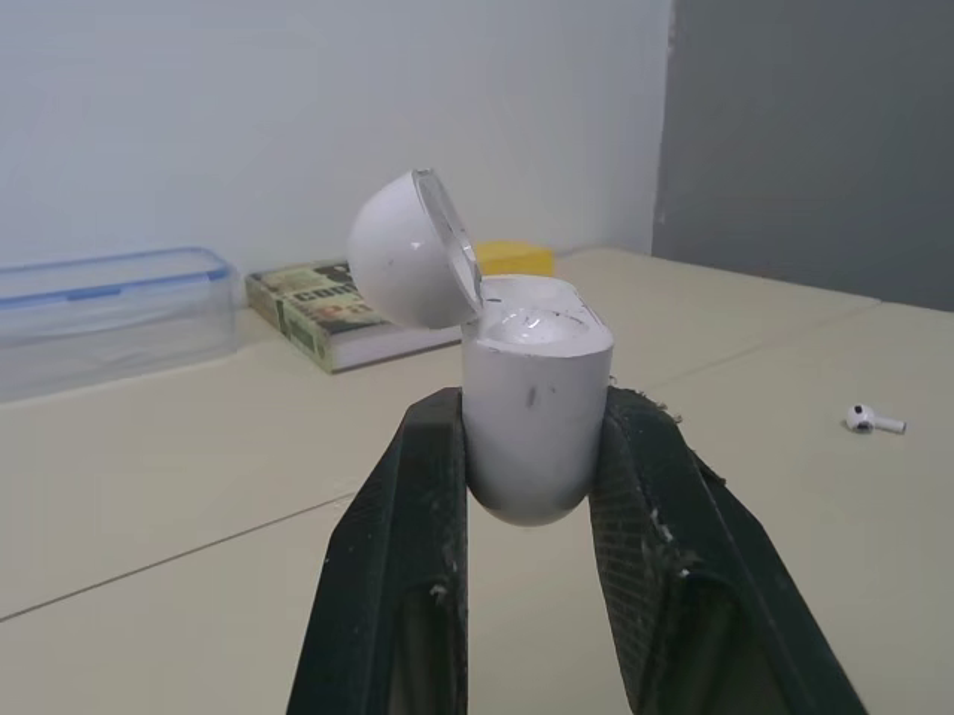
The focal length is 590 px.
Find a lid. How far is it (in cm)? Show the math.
Location: (415, 271)
Endpoints: (384, 188), (438, 329)
Apparent size = sqrt((438 - 384)^2 + (329 - 188)^2) = 151 px
Real size ≈ 1.9 cm
Distance = focal length * real size / apparent size = 590 * 1.9 / 151 = 7.4 cm
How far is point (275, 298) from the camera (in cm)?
53.1
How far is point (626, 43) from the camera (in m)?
0.81
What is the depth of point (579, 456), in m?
0.08
